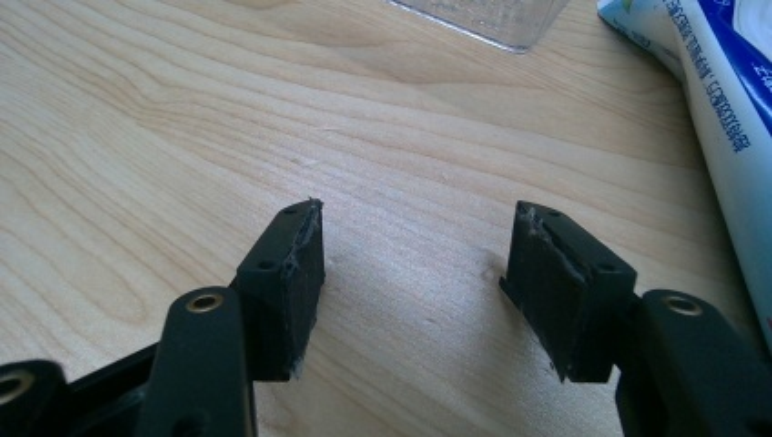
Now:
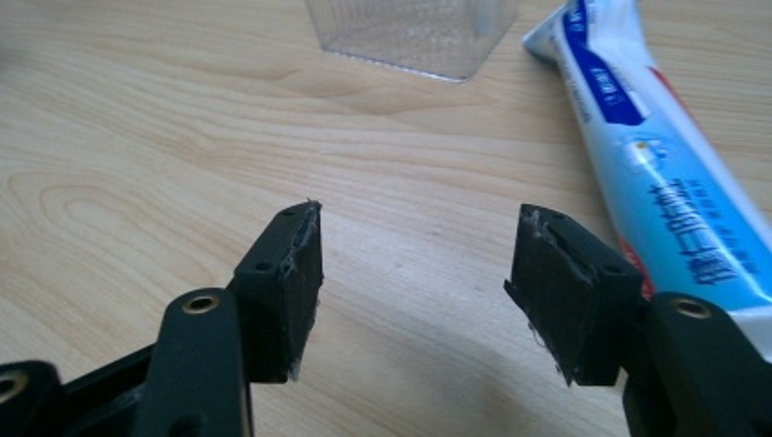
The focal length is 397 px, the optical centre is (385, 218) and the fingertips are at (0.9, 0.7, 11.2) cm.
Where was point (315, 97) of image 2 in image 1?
[317, 43]
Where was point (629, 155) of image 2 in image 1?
out of view
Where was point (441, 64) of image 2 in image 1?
[493, 24]
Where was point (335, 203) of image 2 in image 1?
[339, 208]
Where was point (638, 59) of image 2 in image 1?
out of view
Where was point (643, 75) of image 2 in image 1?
out of view
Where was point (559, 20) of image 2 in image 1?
out of view
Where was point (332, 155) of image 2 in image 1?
[337, 134]
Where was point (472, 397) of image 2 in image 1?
out of view
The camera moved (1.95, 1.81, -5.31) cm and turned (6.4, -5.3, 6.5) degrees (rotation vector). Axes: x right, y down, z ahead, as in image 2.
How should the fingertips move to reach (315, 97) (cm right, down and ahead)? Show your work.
Match in image 1: (317, 43)
Lens distortion: small
With the camera's turn undone = (317, 43) rotated by (-6.4, 5.3, -6.5) degrees = (340, 102)
Parallax in x = 340 − 315 = 25 px
Pixels from centre = 340 − 385 = -45 px
Depth = (focal length × move right − pixels from centre × move ahead) ÷ parallax = (397 × 1.95 − (-45) × (-5.31)) ÷ 25 = (774.15 − 238.95) ÷ 25 = 535.2 ÷ 25 = 21.4 cm
Right of the camera = (x − centre x) × depth ÷ focal length = (315 − 385) × 21.4 ÷ 397 = -3.8 cm
Down from the camera = (y − centre y) × depth ÷ focal length = (97 − 218) × 21.4 ÷ 397 = -6.5 cm
Offset = (right, down, depth) − fingertips = (-3.8, -6.5, 21.4) − (0.9, 0.7, 11.2) = (-4.7, -7.2, 10.2) cm
Would the fingertips close on that exact spot? no
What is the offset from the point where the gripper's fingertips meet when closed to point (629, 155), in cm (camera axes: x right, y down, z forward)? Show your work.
Match in image 1: out of view, so can't triangulate
Depth ≈ 12.3 cm
Right of the camera = (x − centre x) × depth ÷ focal length = (629 − 385) × 12.3 ÷ 397 = 7.6 cm
Down from the camera = (y − centre y) × depth ÷ focal length = (155 − 218) × 12.3 ÷ 397 = -2.0 cm
Offset = (right, down, depth) − fingertips = (7.6, -2.0, 12.3) − (0.9, 0.7, 11.2) = (6.7, -2.7, 1.1) cm
Would the fingertips close on that exact spot? no
